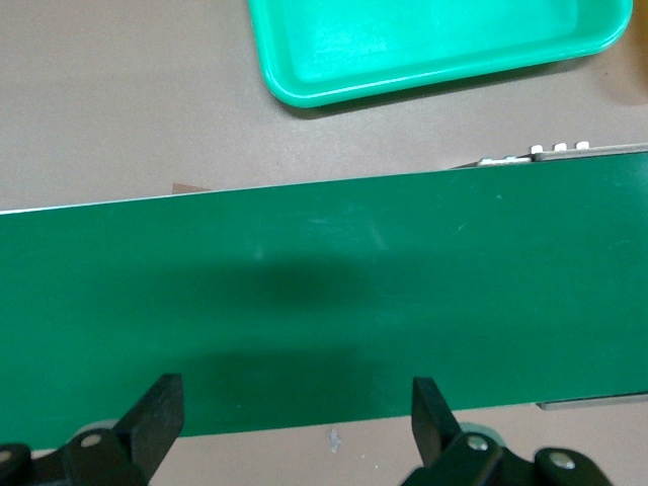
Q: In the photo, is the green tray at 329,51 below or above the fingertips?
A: Above
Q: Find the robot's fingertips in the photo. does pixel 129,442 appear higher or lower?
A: Lower
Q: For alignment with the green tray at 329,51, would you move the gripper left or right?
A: Right
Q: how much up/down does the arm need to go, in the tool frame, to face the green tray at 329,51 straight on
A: 7.3 inches up
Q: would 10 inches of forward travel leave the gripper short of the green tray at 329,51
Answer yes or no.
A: No
